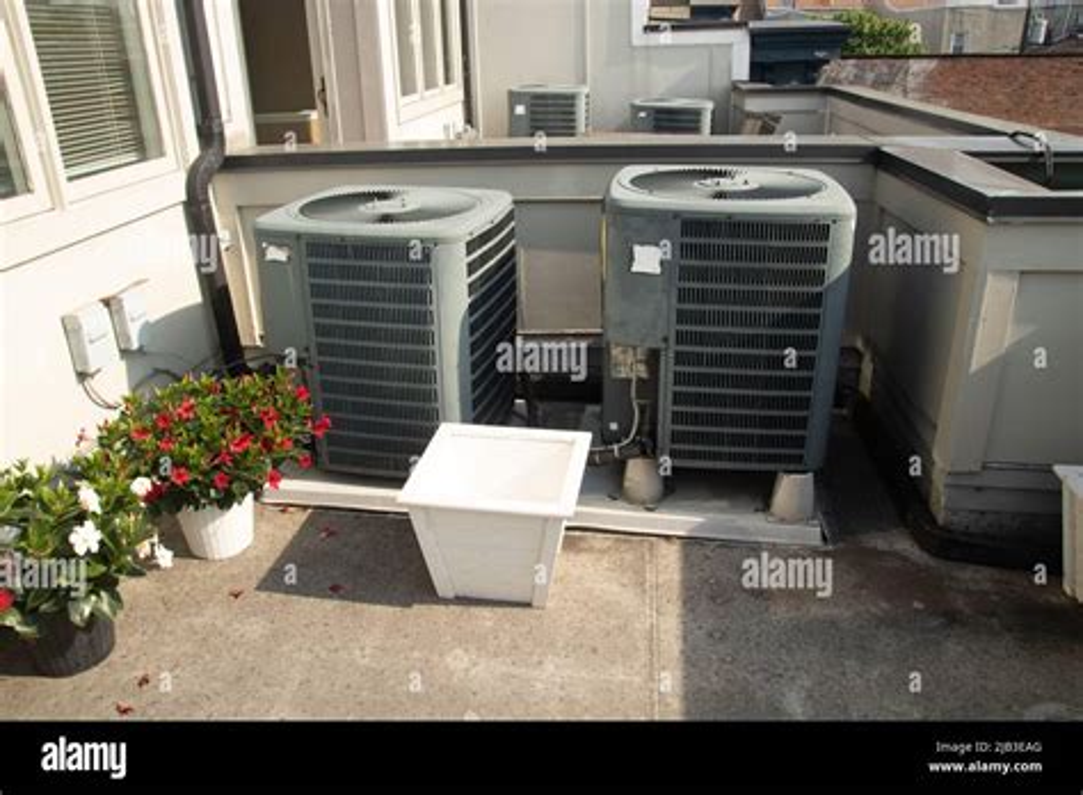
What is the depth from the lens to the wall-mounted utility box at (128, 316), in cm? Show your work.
Edges: (132, 282), (133, 352)
Real size across the view ≈ 27.5 cm
Apparent size = √((133 − 132)² + (352 − 282)²) = 70 px
Focal length ≈ 840 px
Distance = focal length × real size ÷ apparent size = 840 × 27.5 ÷ 70 = 330.0 cm
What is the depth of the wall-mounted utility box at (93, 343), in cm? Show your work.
Edges: (82, 306), (100, 372)
Real size across the view ≈ 25.0 cm
Apparent size = √((100 − 82)² + (372 − 306)²) = 68 px
Distance = focal length × real size ÷ apparent size = 840 × 25.0 ÷ 68 = 308.8 cm
